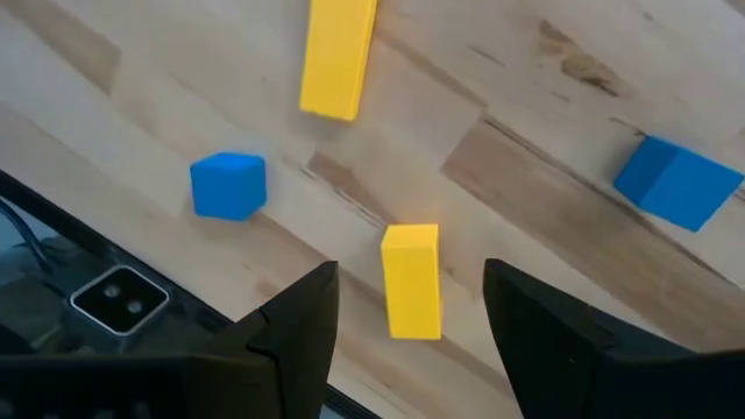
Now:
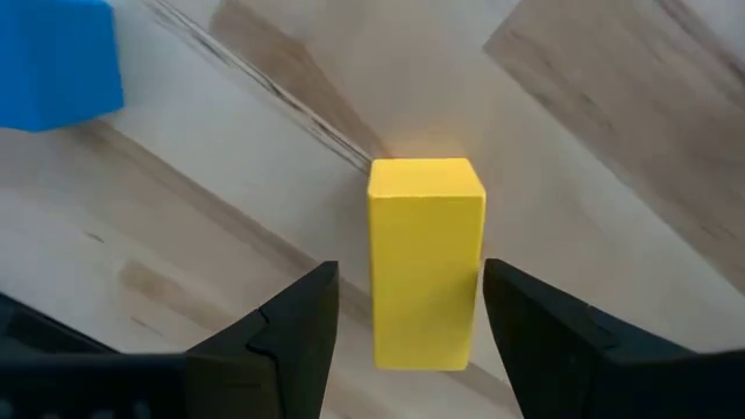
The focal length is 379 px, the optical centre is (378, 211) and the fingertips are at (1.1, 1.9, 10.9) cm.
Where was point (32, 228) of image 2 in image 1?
[216, 262]
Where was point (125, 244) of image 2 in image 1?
[261, 270]
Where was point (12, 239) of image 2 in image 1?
[205, 268]
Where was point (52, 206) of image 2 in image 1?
[228, 252]
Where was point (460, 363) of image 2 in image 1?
[436, 335]
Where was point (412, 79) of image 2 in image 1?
[406, 185]
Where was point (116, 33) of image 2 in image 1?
[266, 171]
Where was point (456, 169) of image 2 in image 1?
[428, 230]
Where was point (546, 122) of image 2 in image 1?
[478, 205]
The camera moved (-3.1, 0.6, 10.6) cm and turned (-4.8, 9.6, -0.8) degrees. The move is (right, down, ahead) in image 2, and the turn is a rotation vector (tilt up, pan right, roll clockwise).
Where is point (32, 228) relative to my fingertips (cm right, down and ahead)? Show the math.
In image 1: (216, 262)
Lens distortion: small
With the camera's turn undone = (216, 262) rotated by (4.8, -9.6, 0.8) degrees = (135, 230)
Disparity in x = 135 - 32 = 103 px
Pixels from centre = 135 - 378 = -243 px
Depth = (focal length · move right - pixels from centre · move ahead) / disparity = (379 · (-3.1) - (-243) · 10.6) / 103 = (-1174.9 - (-2575.8)) / 103 = 1400.9 / 103 = 13.6 cm
Right of the camera ≈ -12.6 cm
Down from the camera ≈ 0.6 cm
Offset = (right, down, depth) - fingertips = (-12.6, 0.6, 13.6) - (1.1, 1.9, 10.9) = (-13.7, -1.3, 2.7) cm
Between the fingers? no
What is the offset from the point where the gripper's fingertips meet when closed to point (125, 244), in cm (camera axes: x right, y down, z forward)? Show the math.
In image 1: (261, 270)
Lens distortion: small
With the camera's turn undone = (261, 270) rotated by (4.8, -9.6, 0.8) degrees = (188, 239)
Disparity in x = 188 - 125 = 63 px
Pixels from centre = 188 - 378 = -190 px
Depth = (focal length · move right - pixels from centre · move ahead) / disparity = (379 · (-3.1) - (-190) · 10.6) / 63 = (-1174.9 - (-2014)) / 63 = 839.1 / 63 = 13.3 cm
Right of the camera = (x - centre x) · depth / focal length = (125 - 378) · 13.3 / 379 = -8.9 cm
Down from the camera = (y - centre y) · depth / focal length = (244 - 211) · 13.3 / 379 = 1.2 cm
Offset = (right, down, depth) - fingertips = (-8.9, 1.2, 13.3) - (1.1, 1.9, 10.9) = (-10.0, -0.7, 2.4) cm
Between the fingers? no
